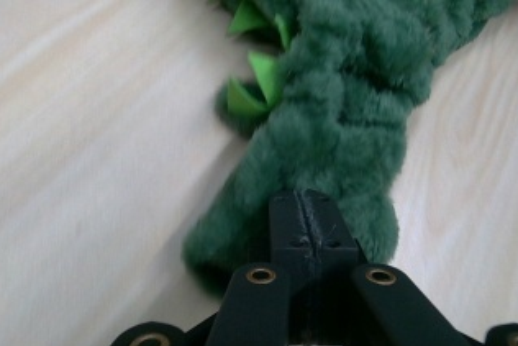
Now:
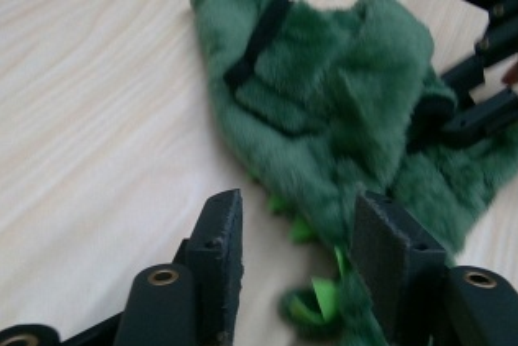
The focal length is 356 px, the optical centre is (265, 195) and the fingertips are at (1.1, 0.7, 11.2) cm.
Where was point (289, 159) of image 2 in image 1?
out of view
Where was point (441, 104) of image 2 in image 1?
out of view
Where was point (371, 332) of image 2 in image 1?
[309, 97]
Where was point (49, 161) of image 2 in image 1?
out of view
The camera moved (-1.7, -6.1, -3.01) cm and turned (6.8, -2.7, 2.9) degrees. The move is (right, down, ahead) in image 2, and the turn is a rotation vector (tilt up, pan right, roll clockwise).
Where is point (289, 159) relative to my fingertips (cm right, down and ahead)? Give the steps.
Same point in image 1: out of view, so can't triangulate
Estimated depth: about 18.1 cm
Right of the camera = (x - centre x) * depth / focal length = (289 - 265) * 18.1 / 356 = 1.2 cm
Down from the camera = (y - centre y) * depth / focal length = (159 - 195) * 18.1 / 356 = -1.8 cm
From the fingertips = (right, down, depth) - fingertips = (1.2, -1.8, 18.1) - (1.1, 0.7, 11.2) = (0.1, -2.5, 6.9) cm
If I closed now, would that point be between the fingertips? no
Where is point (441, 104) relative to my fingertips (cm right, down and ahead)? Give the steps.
Same point in image 1: out of view, so can't triangulate
Estimated depth: about 19.3 cm
Right of the camera = (x - centre x) * depth / focal length = (441 - 265) * 19.3 / 356 = 9.5 cm
Down from the camera = (y - centre y) * depth / focal length = (104 - 195) * 19.3 / 356 = -4.9 cm
From the fingertips = (right, down, depth) - fingertips = (9.5, -4.9, 19.3) - (1.1, 0.7, 11.2) = (8.4, -5.6, 8.1) cm
If I closed now, would that point be between the fingertips? no
